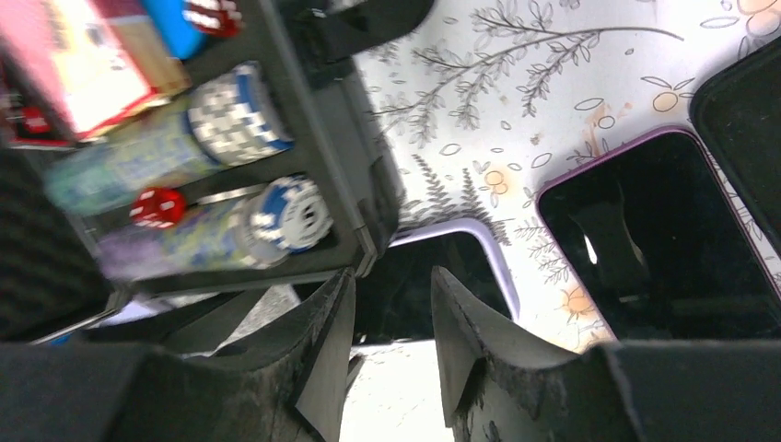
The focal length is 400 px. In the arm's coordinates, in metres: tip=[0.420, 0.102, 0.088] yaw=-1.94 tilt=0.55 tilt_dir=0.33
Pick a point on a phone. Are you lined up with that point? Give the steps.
Phone: at (638, 215)
Where the gripper would land: (450, 195)
Offset right in the image: about 0.090 m
Offset up in the image: about 0.006 m (measured in the arm's xy plane; from this camera angle, the point appears below the landing spot)
Image right, in the arm's axes = (cos(yaw), sin(yaw)) = (cos(-1.94), sin(-1.94)) = (-0.361, -0.933)
Image up, in the arm's axes = (-sin(yaw), cos(yaw)) = (0.933, -0.361)
Move = offset right * image right + offset up * image up = 0.090 * (-0.361, -0.933) + 0.006 * (0.933, -0.361) = (-0.027, -0.086) m
Target = tip + move = (0.420, 0.102) + (-0.027, -0.086) = (0.393, 0.016) m
Length of the move = sqrt((-0.027)^2 + (-0.086)^2) = 0.090 m
Lined up (within 0.02 m)? 0.090 >= 0.02, so no
